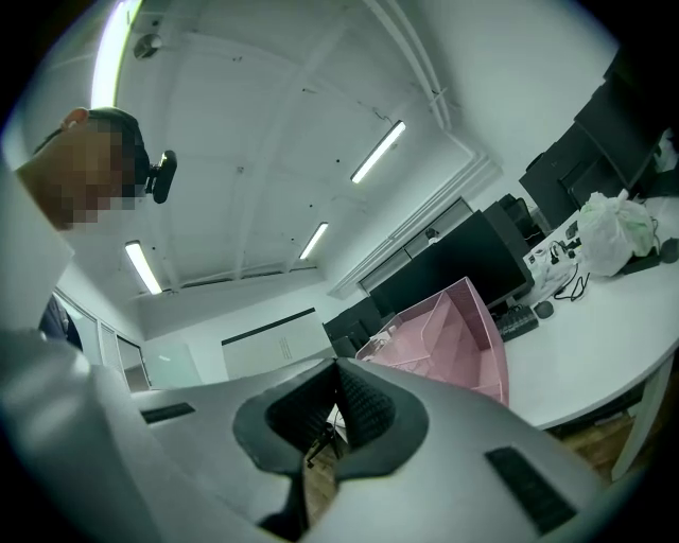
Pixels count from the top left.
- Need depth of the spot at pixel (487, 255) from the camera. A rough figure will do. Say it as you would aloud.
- Forty-one centimetres.
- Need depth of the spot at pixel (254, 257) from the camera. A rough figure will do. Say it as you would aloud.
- Three hundred forty centimetres.
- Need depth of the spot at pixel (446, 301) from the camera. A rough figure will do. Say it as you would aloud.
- Forty-three centimetres.
